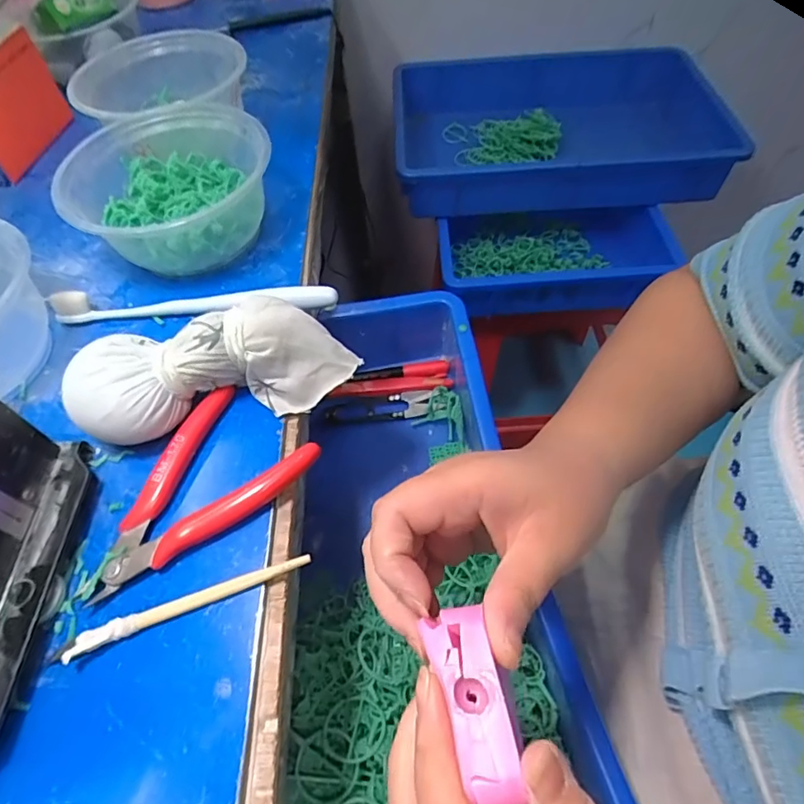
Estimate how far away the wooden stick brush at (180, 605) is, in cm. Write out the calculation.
Edges: (53, 658), (310, 554)
True size across the view ≈ 12.6 cm
Apparent size = √((310 - 53)² + (658 - 554)²) = 277 px
Focal length ≈ 510 px
Depth = focal length · true size / apparent size = 510 · 12.6 / 277 = 23.2 cm
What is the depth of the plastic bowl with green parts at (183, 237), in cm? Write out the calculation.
Edges: (50, 190), (264, 190)
True size across the view ≈ 14.8 cm
Apparent size = 264 - 50 = 214 px
Depth = focal length · true size / apparent size = 510 · 14.8 / 214 = 35.3 cm
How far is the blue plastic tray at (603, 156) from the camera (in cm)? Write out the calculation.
Edges: (394, 158), (751, 137)
True size across the view ≈ 49.1 cm
Apparent size = √((751 - 394)² + (158 - 137)²) = 358 px
Depth = focal length · true size / apparent size = 510 · 49.1 / 358 = 69.9 cm
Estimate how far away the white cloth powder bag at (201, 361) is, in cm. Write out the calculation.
Edges: (65, 410), (357, 355)
True size across the view ≈ 16.3 cm
Apparent size = √((357 - 65)² + (410 - 355)²) = 297 px
Depth = focal length · true size / apparent size = 510 · 16.3 / 297 = 28.0 cm
